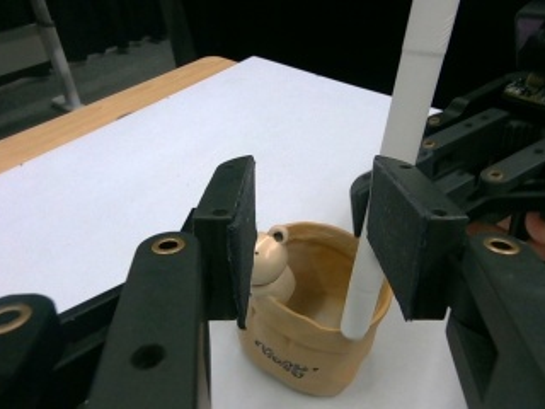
distance from camera to the point at 72,246, in cm?
roughly 30.8 cm

Range to the point at 344,75, in cm?
roughly 98.7 cm

camera to the point at 19,34 distance pls
Measure in cm.
roughly 150.1 cm

What distance is the point at 63,26 from the camera at, in cm?
roughly 199.6 cm

how far away is the point at 254,36 from the camera in this shot
Measure in cm.
roughly 118.7 cm

